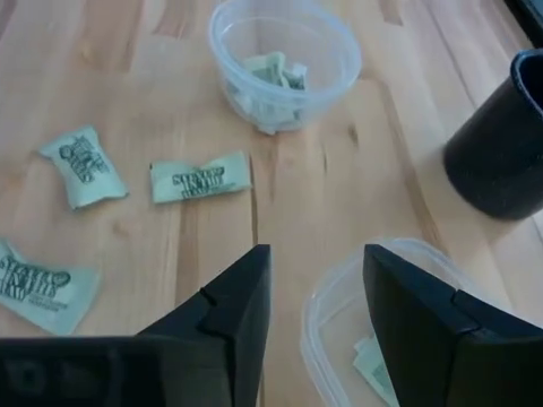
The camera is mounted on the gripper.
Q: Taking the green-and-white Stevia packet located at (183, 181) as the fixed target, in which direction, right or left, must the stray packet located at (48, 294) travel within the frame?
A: Right
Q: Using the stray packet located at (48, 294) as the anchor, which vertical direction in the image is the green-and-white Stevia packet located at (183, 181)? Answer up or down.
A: Up
